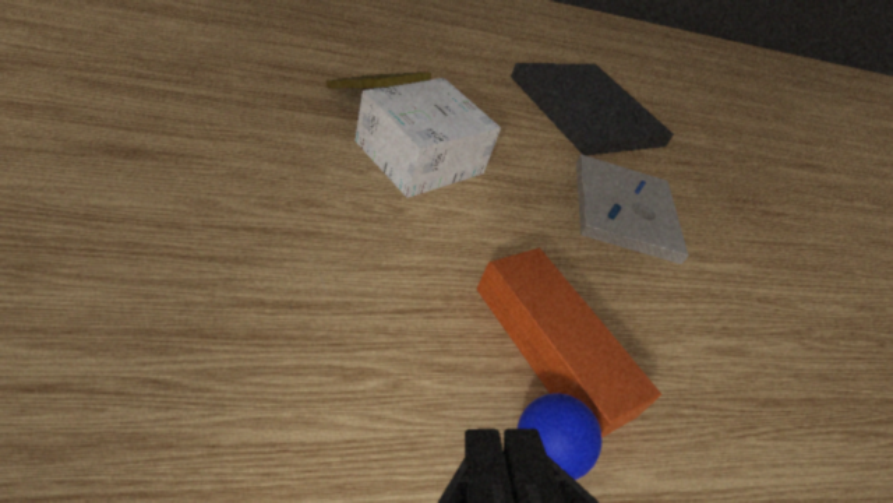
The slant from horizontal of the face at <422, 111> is 0°.
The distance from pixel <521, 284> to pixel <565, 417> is 9 centimeters.
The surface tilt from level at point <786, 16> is 90°.
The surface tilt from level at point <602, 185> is 0°.
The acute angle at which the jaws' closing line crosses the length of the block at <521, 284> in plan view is 59°.
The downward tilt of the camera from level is 44°.
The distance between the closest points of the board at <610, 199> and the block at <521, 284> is 8 centimeters.
